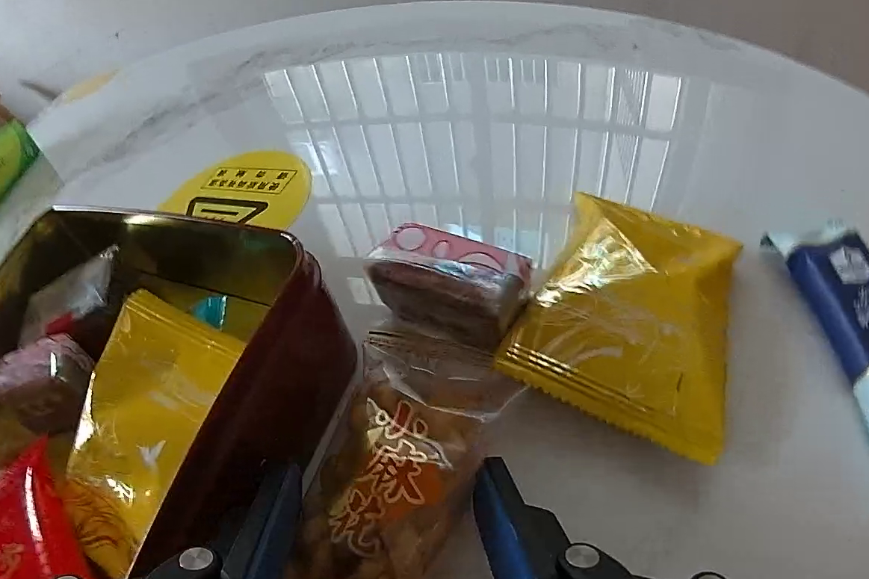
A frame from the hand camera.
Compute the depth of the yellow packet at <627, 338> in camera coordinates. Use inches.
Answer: about 4.7 in
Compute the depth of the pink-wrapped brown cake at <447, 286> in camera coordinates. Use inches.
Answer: about 5.0 in
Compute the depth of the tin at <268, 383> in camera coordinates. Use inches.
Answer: about 4.0 in
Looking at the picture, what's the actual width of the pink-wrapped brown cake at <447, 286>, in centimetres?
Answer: about 2.8 cm
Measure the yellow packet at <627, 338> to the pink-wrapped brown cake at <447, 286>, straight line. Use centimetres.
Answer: about 5.5 cm
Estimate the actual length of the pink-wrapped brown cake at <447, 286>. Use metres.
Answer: about 0.049 m
